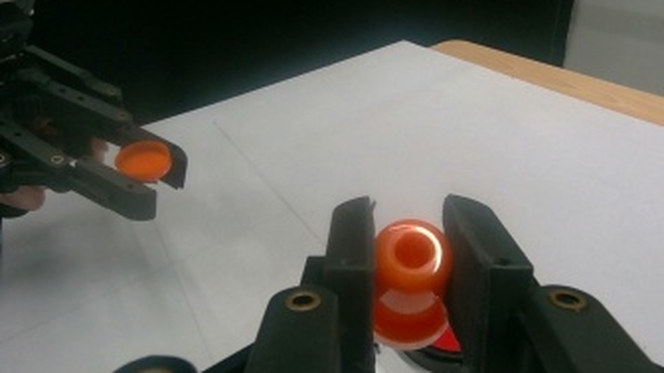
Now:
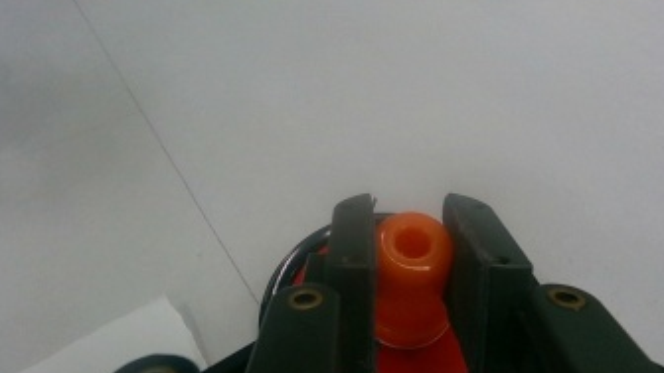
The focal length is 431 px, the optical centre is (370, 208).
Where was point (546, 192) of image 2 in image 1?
[543, 246]
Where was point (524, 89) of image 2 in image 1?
[528, 184]
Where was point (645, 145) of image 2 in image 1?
[606, 215]
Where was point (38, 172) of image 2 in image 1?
[239, 247]
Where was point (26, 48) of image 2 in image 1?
[210, 173]
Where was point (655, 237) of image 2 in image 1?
[609, 269]
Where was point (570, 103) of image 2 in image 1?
[558, 192]
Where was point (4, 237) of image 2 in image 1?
[232, 282]
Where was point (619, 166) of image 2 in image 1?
[589, 229]
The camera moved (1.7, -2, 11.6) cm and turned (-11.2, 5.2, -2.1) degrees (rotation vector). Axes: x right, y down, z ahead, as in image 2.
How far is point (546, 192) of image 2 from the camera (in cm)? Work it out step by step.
Same point in image 1: (543, 246)
Lens distortion: small
Without the rotation = (543, 246) rotated by (11.2, -5.2, 2.1) degrees = (499, 167)
Disparity in x = 499 - 546 = -47 px
Pixels from centre = 499 - 370 = 129 px
Depth = (focal length * move right - pixels from centre * move ahead) / disparity = (431 * 1.7 - 129 * 11.6) / (-47) = (732.7 - 1496.4) / (-47) = -763.7 / (-47) = 16.2 cm
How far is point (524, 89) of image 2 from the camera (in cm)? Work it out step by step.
Same point in image 1: (528, 184)
Lens distortion: small
Without the rotation = (528, 184) rotated by (11.2, -5.2, 2.1) degrees = (491, 105)
Disparity in x = 491 - 524 = -33 px
Pixels from centre = 491 - 370 = 121 px
Depth = (focal length * move right - pixels from centre * move ahead) / disparity = (431 * 1.7 - 121 * 11.6) / (-33) = (732.7 - 1403.6) / (-33) = -670.9 / (-33) = 20.3 cm
